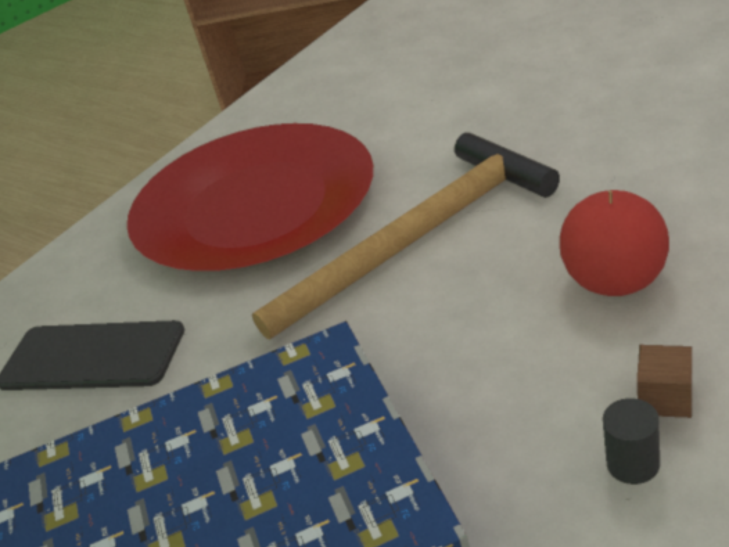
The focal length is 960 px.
Can you tell how far the cylinder at <632, 441> is from the camera? Answer in a sentence.
Answer:
The estimated depth of the cylinder at <632, 441> from the camera is 56.2 cm.
What is the depth value of pixel <150, 227>? Answer in a sentence.
Answer:
From where the picture was taken, pixel <150, 227> is about 90.1 cm away.
please estimate depth for the cube at <665, 378>
Answer in a sentence.
Answer:
The picture puts the cube at <665, 378> at a depth of 60.2 cm.
which one closer to camera, the phone at <92, 356> or the box at <209, 521>? Answer in a sentence.
Answer:
Comparing how far the phone at <92, 356> and the box at <209, 521> are from the camera, the nearer is the box.
Depth-wise, pixel <273, 58> or pixel <71, 507>: which comes first? Answer in a sentence.
Answer:
In the depth comparison of pixel <273, 58> and pixel <71, 507>, the closer one is pixel <71, 507>.
Pixel <678, 407> and pixel <172, 384>: which one is nearer to the camera? Answer in a sentence.
Answer:
In the depth comparison of pixel <678, 407> and pixel <172, 384>, the closer one is pixel <678, 407>.
How much distance separates the camera from pixel <639, 460>? Answer in a sentence.
Answer:
Seen from the camera, pixel <639, 460> lies at a depth of 57.3 cm.
What's the camera depth reading for pixel <269, 223>? Answer in a sentence.
Answer:
In this image, the depth of pixel <269, 223> is roughly 88.4 cm.
